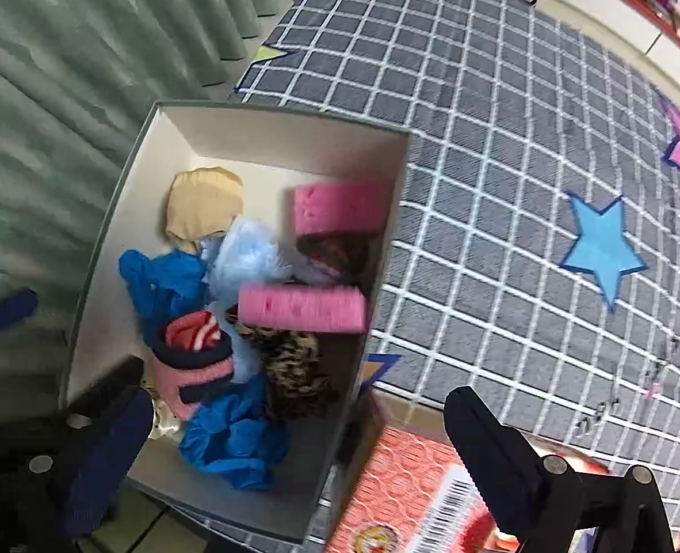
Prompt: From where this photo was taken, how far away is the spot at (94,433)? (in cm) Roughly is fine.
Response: Roughly 6 cm from the viewpoint.

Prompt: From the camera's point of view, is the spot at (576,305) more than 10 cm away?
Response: Yes.

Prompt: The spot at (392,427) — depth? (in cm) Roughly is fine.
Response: It's roughly 14 cm from the lens.

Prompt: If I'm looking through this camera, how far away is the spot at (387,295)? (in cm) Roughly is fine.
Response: I'd say 30 cm.

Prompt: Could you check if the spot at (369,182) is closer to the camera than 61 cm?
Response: Yes.

